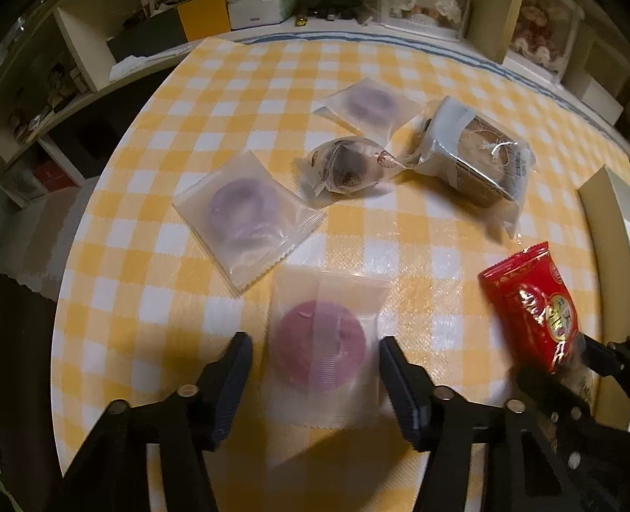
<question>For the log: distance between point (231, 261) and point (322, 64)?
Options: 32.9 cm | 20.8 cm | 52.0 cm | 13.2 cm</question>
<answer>20.8 cm</answer>
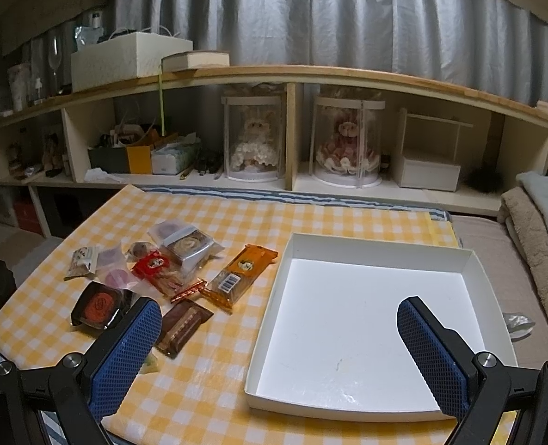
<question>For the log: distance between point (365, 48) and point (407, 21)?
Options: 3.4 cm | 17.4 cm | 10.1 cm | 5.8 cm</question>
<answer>17.4 cm</answer>
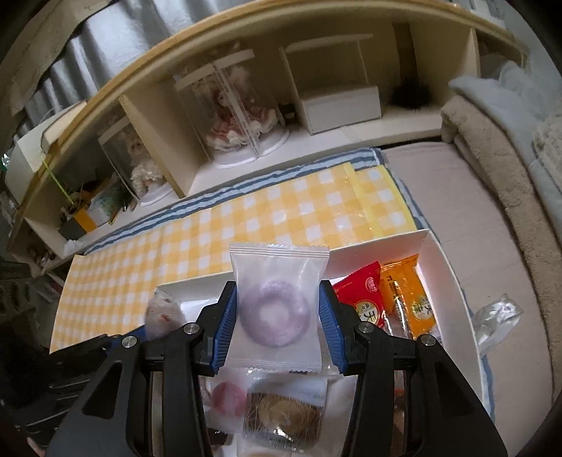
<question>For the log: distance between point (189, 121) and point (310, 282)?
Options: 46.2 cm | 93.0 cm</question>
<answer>46.2 cm</answer>
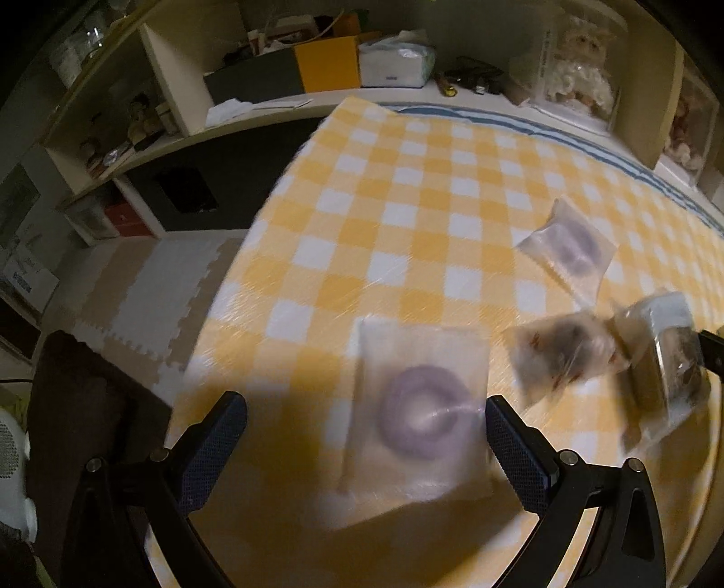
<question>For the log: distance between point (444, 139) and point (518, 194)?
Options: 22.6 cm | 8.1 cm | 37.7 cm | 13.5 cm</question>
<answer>8.1 cm</answer>
